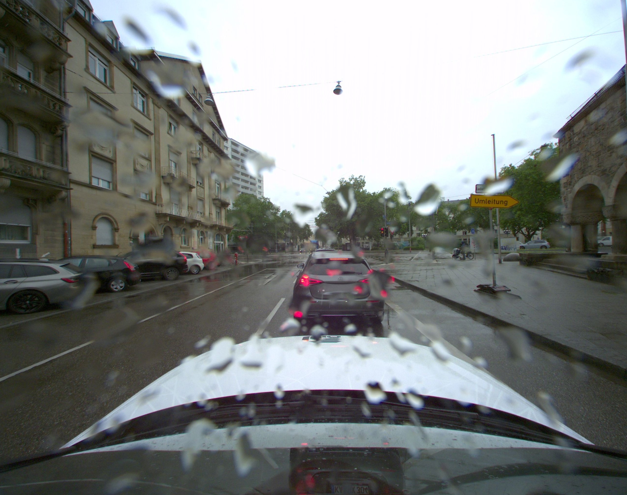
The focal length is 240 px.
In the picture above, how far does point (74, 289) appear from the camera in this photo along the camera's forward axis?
733cm

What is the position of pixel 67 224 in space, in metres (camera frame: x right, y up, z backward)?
(-13.77, 1.29, -13.53)

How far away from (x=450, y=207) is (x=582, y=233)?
33.2ft

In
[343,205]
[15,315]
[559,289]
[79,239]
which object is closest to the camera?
[559,289]

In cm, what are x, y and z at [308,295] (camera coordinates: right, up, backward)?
(-8, -85, -429)

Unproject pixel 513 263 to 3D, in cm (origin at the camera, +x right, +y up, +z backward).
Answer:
(1123, -91, -1306)

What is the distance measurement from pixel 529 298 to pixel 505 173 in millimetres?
3276

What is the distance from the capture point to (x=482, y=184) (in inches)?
248

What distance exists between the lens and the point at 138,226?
62.8ft

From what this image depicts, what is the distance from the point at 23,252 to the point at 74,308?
26.0ft

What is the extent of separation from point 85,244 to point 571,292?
2219 centimetres

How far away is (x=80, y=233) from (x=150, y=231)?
6411 millimetres

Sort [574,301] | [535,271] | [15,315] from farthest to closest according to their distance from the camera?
[535,271] > [15,315] > [574,301]

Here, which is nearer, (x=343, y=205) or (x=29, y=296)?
(x=29, y=296)

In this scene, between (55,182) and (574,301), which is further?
(55,182)

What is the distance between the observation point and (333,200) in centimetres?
6774

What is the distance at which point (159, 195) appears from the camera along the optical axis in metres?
21.4

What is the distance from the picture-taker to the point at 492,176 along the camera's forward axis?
21.0ft

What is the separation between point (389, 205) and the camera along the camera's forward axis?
200 feet

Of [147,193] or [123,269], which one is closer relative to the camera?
[123,269]

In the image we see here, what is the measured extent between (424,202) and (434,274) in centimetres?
498

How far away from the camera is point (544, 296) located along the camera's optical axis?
18.8 feet

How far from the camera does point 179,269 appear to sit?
44.0ft
